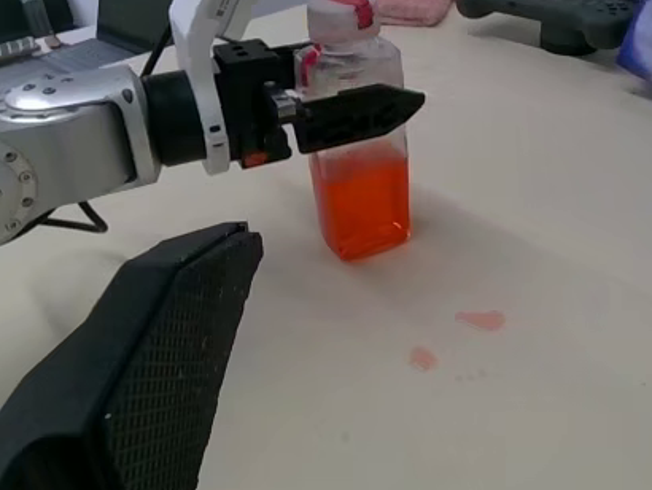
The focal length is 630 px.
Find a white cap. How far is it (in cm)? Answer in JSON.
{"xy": [342, 16], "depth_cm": 33.6}
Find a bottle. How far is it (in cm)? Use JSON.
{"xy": [360, 178], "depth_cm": 37.9}
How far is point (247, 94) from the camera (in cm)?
31.0
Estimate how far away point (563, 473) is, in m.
0.271
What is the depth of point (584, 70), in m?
0.640
